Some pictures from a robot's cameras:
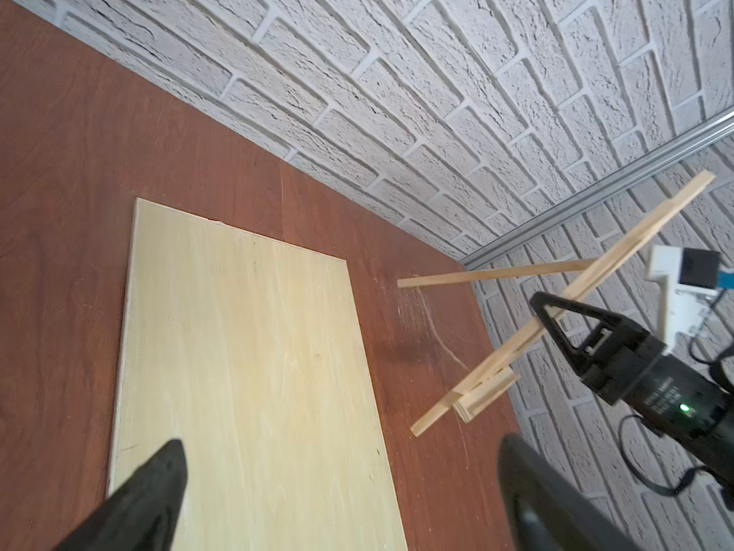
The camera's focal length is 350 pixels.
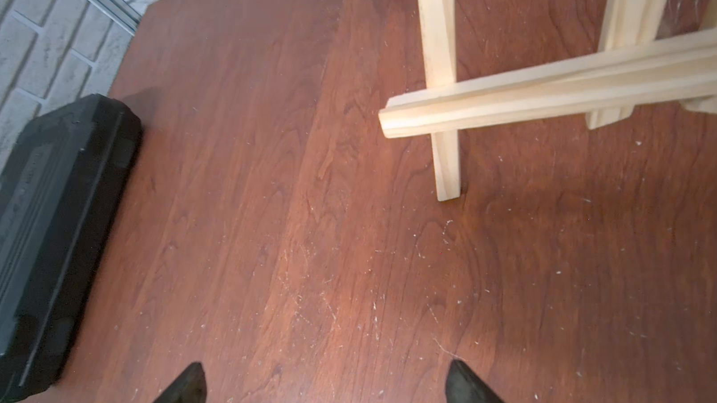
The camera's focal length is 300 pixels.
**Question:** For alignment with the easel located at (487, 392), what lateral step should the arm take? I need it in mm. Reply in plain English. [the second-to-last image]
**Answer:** Estimate: 175mm to the right.

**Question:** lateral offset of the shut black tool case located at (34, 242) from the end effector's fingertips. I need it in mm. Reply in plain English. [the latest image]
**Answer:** Maybe 357mm to the left.

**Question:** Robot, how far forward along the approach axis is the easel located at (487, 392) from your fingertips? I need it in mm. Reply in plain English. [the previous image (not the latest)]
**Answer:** 248mm more.

